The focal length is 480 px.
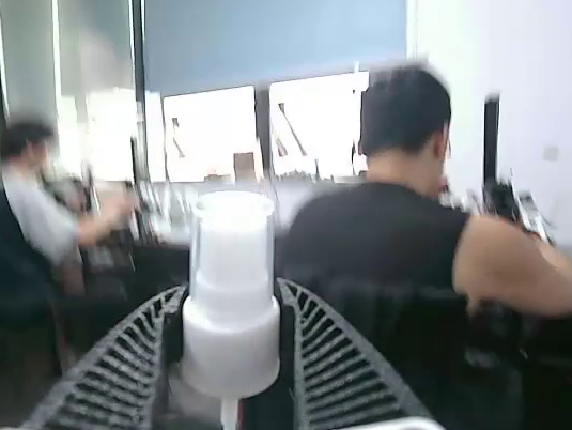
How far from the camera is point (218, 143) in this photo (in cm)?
191.9

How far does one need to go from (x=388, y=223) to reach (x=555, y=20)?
1.25 metres

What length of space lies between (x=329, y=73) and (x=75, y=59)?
121.4 cm

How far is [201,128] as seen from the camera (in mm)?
1945

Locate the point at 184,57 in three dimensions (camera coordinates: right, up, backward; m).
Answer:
(-0.425, 0.660, -2.009)

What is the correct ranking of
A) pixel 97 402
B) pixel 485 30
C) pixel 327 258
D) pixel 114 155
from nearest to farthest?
1. pixel 97 402
2. pixel 327 258
3. pixel 485 30
4. pixel 114 155

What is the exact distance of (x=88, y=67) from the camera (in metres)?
2.17

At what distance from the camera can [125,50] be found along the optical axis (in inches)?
82.77

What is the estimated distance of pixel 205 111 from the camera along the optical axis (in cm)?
193.3

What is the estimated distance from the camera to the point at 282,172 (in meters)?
1.83

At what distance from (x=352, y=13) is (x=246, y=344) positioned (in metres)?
1.81

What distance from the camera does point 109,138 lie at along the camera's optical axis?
7.047 feet

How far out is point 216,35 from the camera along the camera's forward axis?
195.1 centimetres

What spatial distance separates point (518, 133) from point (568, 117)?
0.487ft

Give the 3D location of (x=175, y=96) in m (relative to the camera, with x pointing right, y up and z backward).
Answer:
(-0.456, 0.490, -1.987)

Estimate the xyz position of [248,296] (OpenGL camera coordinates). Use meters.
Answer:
(-0.009, -0.019, -0.114)

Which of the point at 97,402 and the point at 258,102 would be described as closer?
the point at 97,402

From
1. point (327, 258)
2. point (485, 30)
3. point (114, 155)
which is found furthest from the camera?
point (114, 155)

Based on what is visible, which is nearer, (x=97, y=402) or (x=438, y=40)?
(x=97, y=402)

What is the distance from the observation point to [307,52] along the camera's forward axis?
1.81m

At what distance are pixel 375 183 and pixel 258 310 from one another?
27.90 inches

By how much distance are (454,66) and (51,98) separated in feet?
5.76

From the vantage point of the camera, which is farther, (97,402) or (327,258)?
(327,258)
